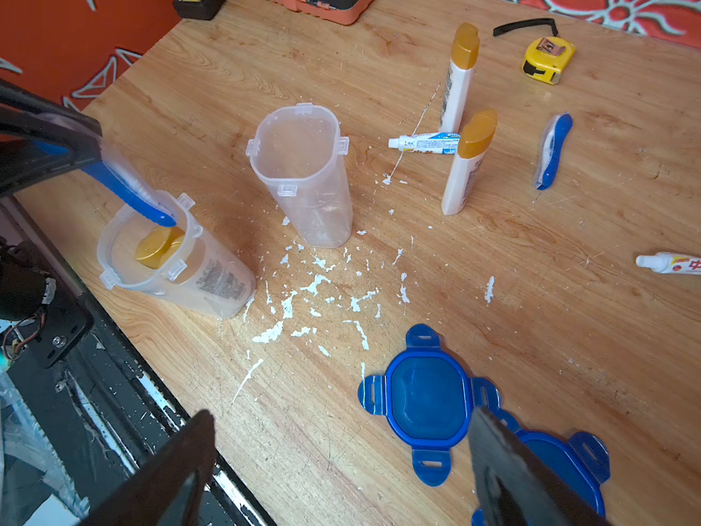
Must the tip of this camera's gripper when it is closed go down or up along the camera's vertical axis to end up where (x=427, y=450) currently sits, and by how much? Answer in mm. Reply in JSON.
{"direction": "down", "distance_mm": 111}

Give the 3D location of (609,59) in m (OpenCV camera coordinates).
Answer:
(0.351, -0.257, 0.402)

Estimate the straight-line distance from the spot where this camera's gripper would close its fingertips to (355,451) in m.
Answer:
0.22

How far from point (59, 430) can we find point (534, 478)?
47.3 centimetres

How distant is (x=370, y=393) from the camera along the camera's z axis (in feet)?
0.98

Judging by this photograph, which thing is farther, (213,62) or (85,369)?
(213,62)

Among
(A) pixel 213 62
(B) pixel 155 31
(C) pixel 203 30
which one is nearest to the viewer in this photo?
(A) pixel 213 62

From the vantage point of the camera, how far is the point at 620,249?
317mm

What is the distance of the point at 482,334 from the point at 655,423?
0.487ft

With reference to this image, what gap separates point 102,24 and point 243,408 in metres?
0.70

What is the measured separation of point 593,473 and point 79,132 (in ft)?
1.51

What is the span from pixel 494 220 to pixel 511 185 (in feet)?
0.17

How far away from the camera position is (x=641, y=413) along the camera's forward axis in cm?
26.8

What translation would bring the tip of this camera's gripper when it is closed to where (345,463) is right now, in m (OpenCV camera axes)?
(-0.003, 0.128, 0.187)

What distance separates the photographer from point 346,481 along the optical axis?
278 mm

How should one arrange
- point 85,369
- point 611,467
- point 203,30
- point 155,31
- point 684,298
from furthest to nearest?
point 155,31 → point 203,30 → point 85,369 → point 684,298 → point 611,467

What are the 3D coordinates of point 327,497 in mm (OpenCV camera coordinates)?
(-22, 202, 276)

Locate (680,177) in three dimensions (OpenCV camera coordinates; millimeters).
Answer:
(366, -88, 335)

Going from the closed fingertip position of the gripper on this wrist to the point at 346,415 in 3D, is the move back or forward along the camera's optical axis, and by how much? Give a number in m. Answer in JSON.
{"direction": "forward", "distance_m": 0.201}

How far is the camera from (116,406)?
13.07 inches

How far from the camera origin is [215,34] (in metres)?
0.55

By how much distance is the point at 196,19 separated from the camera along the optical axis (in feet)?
1.88

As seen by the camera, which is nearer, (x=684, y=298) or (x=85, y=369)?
(x=684, y=298)

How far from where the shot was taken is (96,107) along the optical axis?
0.52 meters

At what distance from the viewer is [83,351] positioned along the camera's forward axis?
0.36 metres

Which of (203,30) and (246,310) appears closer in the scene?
(246,310)

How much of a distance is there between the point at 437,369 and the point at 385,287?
0.10 meters
